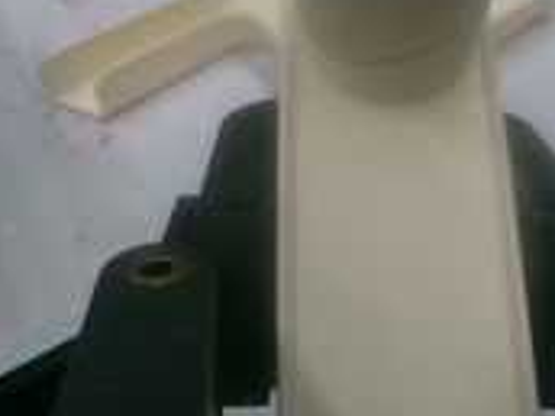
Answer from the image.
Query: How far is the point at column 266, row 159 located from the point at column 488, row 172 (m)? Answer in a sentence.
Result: From the point at column 266, row 159 to the point at column 488, row 172 it is 0.028 m.
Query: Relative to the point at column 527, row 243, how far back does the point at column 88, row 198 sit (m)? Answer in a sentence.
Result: In this image, the point at column 88, row 198 is behind the point at column 527, row 243 by roughly 0.181 m.
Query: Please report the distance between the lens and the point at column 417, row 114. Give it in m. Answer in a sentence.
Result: The point at column 417, row 114 is at a depth of 0.087 m.
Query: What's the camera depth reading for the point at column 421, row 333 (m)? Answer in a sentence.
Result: The camera depth at the point at column 421, row 333 is 0.075 m.
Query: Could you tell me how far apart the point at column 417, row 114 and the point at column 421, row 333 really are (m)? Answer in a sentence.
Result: A string stretched from the point at column 417, row 114 to the point at column 421, row 333 would measure 0.028 m.
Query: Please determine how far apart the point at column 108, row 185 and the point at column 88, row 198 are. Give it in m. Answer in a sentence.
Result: The distance separating the point at column 108, row 185 and the point at column 88, row 198 is roughly 0.008 m.
